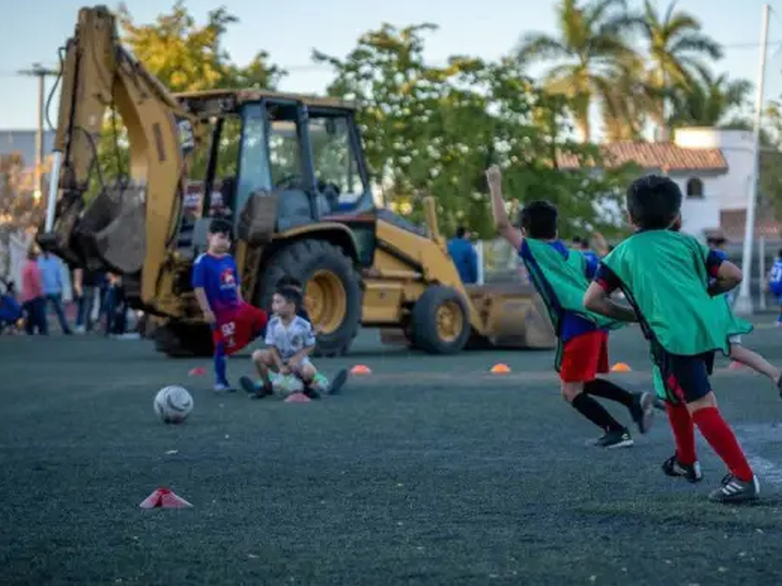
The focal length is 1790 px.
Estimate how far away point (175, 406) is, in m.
13.102
